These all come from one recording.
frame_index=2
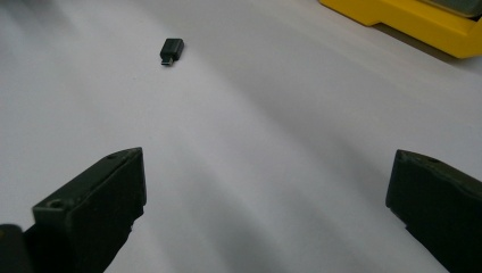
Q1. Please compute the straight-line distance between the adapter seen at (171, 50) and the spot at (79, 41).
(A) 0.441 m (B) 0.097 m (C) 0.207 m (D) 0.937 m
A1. B

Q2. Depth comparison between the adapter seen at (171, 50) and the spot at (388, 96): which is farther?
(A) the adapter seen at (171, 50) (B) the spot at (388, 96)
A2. A

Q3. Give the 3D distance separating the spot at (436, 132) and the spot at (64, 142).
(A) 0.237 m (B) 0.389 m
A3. A

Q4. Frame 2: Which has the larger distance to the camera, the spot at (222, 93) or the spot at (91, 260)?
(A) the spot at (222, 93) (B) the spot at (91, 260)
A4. A

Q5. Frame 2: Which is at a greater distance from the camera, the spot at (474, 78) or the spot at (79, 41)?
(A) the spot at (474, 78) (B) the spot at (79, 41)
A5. B

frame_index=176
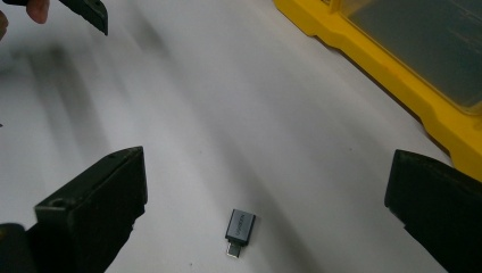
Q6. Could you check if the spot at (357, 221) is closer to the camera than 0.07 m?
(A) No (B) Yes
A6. A

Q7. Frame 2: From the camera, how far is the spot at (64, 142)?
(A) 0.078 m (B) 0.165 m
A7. B

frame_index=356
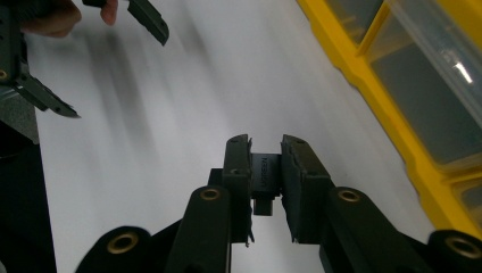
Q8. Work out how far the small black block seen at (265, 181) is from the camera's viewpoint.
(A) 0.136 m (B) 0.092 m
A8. B

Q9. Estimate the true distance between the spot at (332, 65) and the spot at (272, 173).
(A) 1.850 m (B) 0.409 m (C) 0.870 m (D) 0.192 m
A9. D

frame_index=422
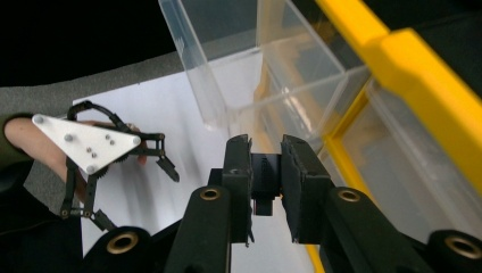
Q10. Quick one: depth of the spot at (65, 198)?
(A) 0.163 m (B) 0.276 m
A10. B

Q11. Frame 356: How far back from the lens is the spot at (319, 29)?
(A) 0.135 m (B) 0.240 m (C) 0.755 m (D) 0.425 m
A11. B

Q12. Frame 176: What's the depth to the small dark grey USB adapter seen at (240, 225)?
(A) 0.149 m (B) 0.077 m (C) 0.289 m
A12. A

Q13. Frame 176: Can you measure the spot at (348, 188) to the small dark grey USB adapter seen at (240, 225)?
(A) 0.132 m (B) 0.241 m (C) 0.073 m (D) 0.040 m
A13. C

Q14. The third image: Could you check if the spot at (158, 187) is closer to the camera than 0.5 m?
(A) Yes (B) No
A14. A

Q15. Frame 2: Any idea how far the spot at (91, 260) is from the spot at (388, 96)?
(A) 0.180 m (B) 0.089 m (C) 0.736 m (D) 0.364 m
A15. A

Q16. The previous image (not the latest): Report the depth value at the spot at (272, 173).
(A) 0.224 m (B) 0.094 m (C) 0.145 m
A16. B

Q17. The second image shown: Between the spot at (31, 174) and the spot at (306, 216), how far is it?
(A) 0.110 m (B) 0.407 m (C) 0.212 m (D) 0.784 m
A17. C

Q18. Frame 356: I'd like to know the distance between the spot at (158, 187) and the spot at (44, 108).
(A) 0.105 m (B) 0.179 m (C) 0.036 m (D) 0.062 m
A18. A

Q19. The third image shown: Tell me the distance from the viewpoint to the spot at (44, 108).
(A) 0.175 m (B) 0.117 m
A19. A

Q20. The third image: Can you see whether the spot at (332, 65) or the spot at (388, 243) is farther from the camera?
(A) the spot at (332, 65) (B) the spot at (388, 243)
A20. A

